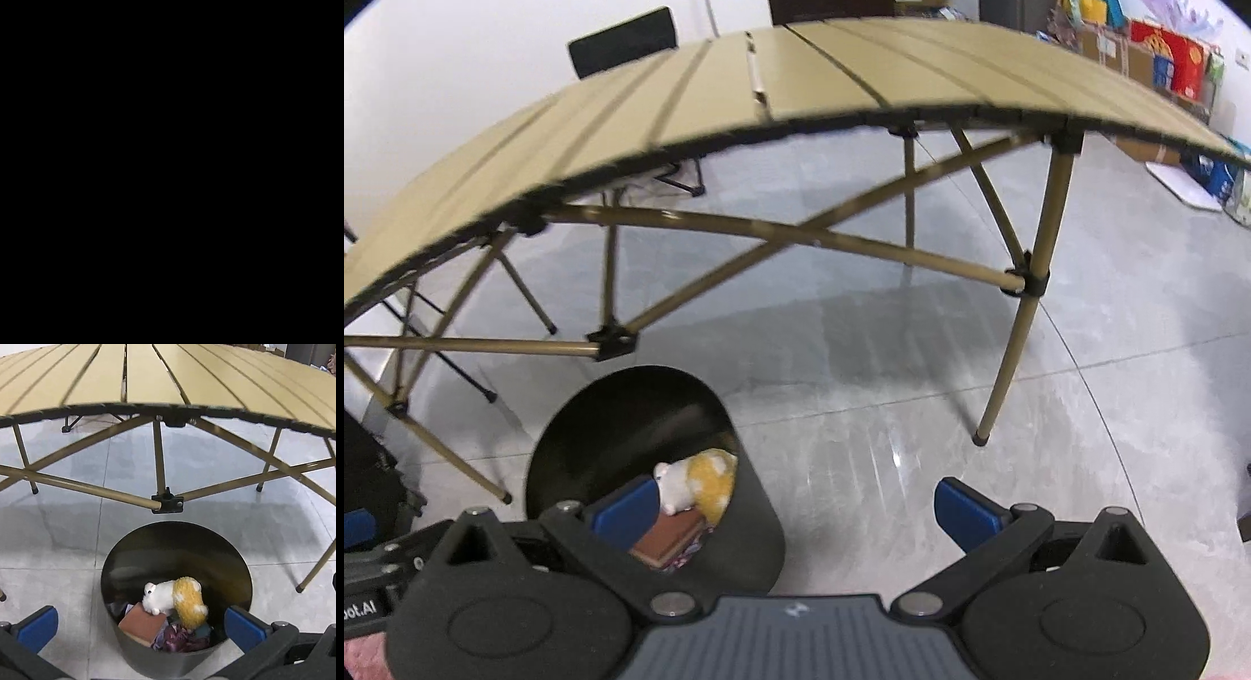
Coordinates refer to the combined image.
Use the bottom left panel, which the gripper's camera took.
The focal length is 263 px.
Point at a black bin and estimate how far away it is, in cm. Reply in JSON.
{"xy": [108, 570], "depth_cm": 38.8}
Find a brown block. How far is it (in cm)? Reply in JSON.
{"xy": [142, 622], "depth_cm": 50.1}
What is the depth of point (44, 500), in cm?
84.5
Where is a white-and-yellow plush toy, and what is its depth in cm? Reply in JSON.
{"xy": [175, 596], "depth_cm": 48.8}
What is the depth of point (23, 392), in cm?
25.4
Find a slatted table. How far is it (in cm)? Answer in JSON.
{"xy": [136, 376], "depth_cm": 27.1}
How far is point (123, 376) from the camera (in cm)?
27.5
